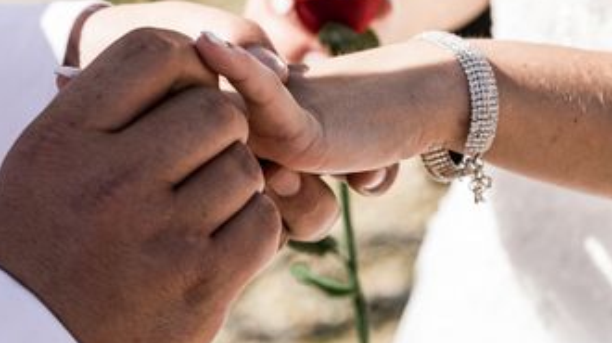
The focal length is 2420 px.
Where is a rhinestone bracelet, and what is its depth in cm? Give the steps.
Pixel: (477, 119)
Edges: (468, 43), (475, 201)
Size in the image = sqrt((475 - 468)^2 + (201 - 43)^2) = 158 px
Actual size: about 7.3 cm
Distance from the camera = focal length * actual size / size in the image = 2420 * 7.3 / 158 = 111.8 cm
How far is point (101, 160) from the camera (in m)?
0.948
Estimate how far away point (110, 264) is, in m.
0.928
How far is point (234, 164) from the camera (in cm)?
97.8
